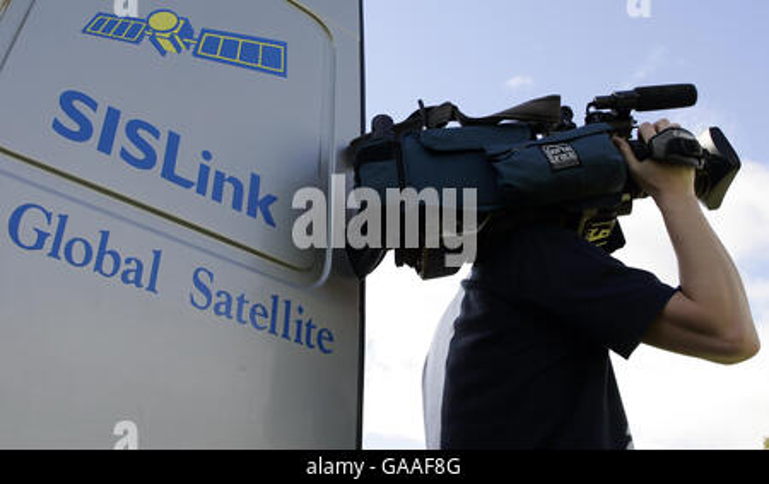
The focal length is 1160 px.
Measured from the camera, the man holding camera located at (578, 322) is 5.3 feet away.
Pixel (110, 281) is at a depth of 5.0 feet.
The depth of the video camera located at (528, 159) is 5.5 feet.
